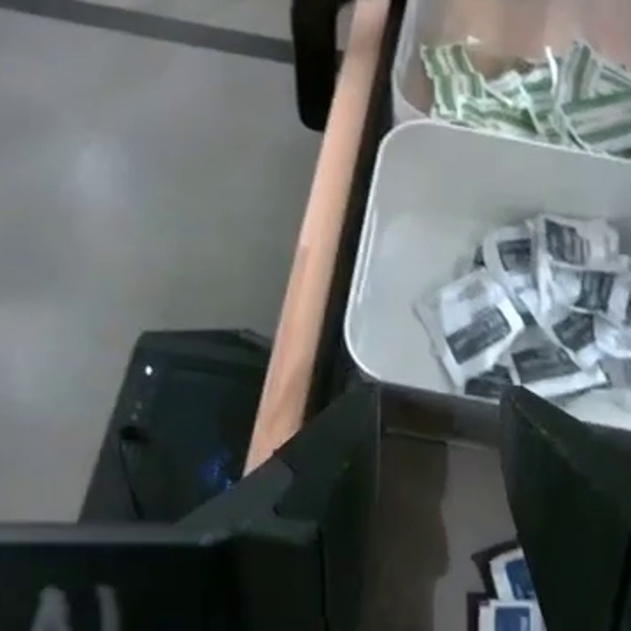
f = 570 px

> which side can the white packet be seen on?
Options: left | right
right
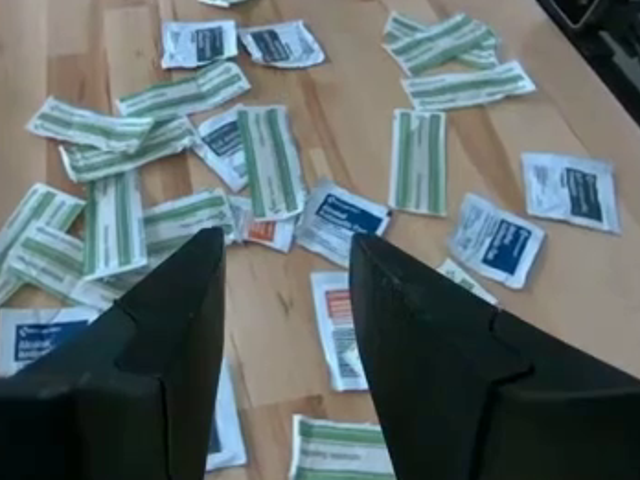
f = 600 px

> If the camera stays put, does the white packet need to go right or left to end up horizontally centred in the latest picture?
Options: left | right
left
